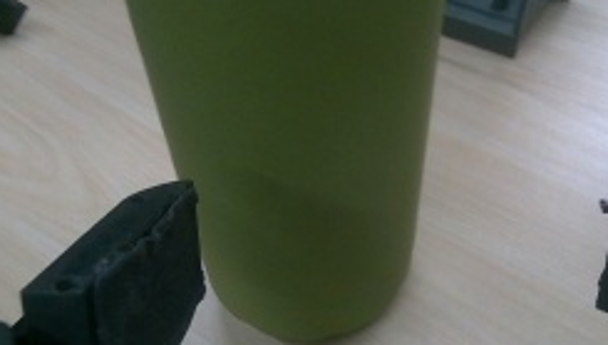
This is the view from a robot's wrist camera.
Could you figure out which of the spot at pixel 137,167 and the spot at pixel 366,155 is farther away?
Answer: the spot at pixel 137,167
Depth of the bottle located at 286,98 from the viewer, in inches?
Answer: 4.3 inches
